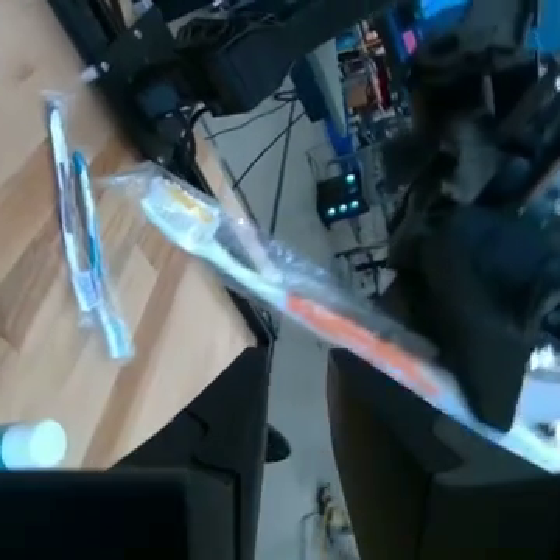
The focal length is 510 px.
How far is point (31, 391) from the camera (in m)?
0.346
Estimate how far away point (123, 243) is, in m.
0.488
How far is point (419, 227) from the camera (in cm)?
21.7
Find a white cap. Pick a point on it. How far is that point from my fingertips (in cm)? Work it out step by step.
Where the fingertips would meet: at (298, 367), depth: about 10.9 cm
White cap: at (36, 442), depth: about 23.2 cm
Ahead = object depth - fingertip depth = 23.2 - 10.9 = 12.3 cm
Right of the fingertips: about -10.9 cm
Down from the fingertips: about 5.6 cm
Straight-line distance = sqrt(ahead^2 + right^2 + down^2) = sqrt(12.3^2 + (-10.9)^2 + 5.6^2) = 17.4 cm
